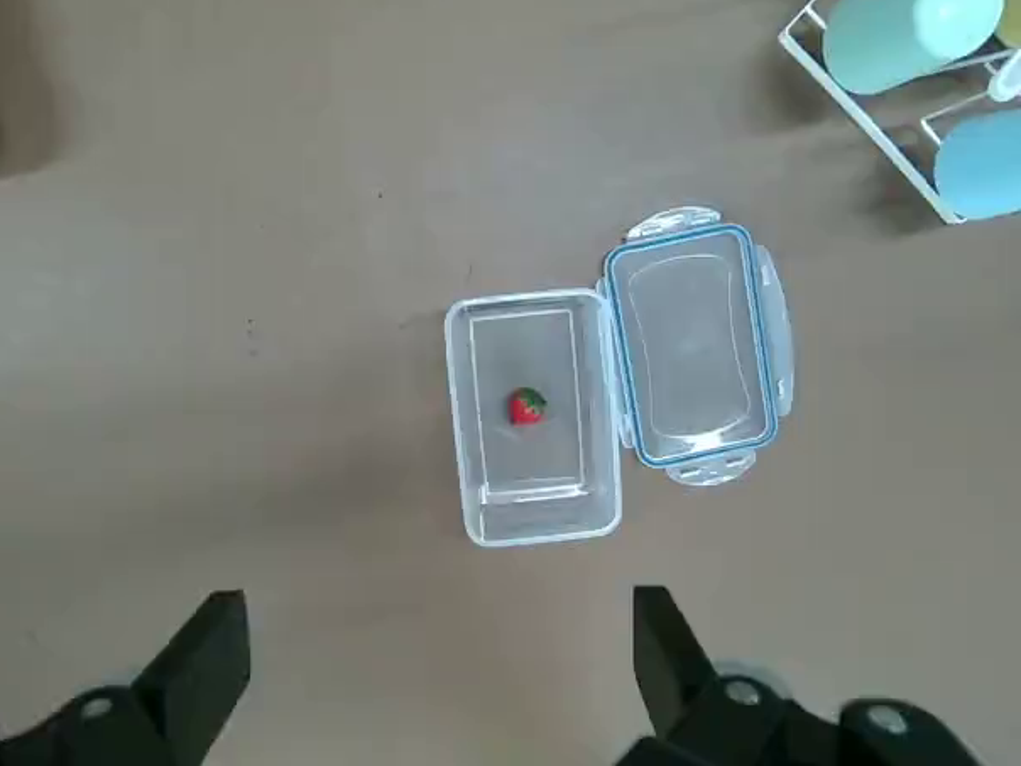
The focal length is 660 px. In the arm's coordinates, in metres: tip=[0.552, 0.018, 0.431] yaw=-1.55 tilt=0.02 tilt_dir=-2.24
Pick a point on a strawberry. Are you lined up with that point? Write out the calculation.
Strawberry: at (526, 403)
Going straight down, the gripper lands at: (465, 362)
Error right in the image ≈ 0.052 m
Error up in the image ≈ -0.032 m
Image right, in the arm's axes = (cos(yaw), sin(yaw)) = (cos(-1.55), sin(-1.55)) = (0.021, -1.000)
Image up, in the arm's axes = (-sin(yaw), cos(yaw)) = (1.000, 0.021)
Move = error right × image right + error up × image up = 0.052 × (0.021, -1.000) + (-0.032) × (1.000, 0.021) = (-0.031, -0.053) m
Target = tip + move = (0.552, 0.018) + (-0.031, -0.053) = (0.521, -0.035) m
Distance to move = √((-0.031)² + (-0.053)²) = 0.061 m
Lined up (within 0.02 m)? 0.061 ≥ 0.02, so no
